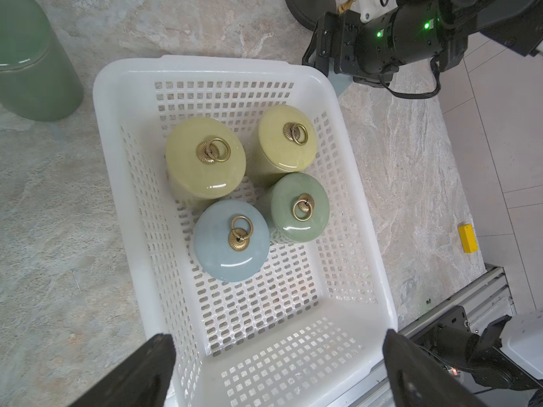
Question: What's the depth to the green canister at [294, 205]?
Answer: about 261 millimeters

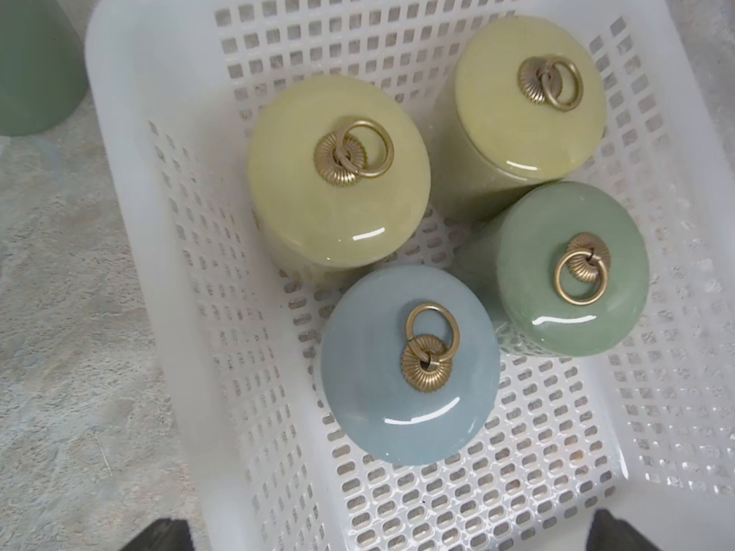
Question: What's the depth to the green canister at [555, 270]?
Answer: about 202 millimeters

